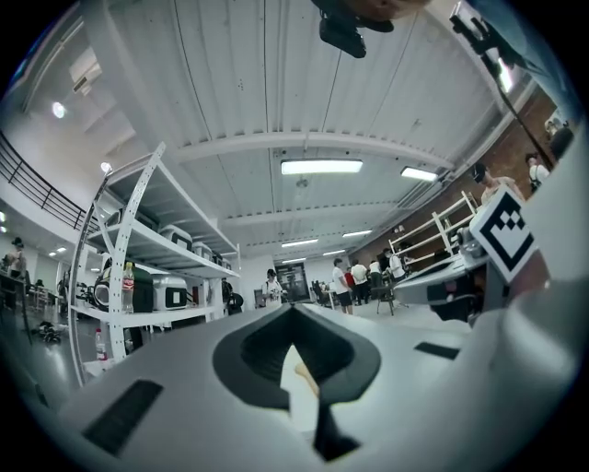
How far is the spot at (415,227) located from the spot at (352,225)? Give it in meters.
2.15 metres
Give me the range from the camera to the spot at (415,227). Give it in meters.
3.63 metres
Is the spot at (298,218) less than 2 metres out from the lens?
No
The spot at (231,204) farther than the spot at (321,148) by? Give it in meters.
0.82 metres
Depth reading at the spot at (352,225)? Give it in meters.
4.70 metres
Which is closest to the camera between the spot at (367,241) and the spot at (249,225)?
The spot at (249,225)
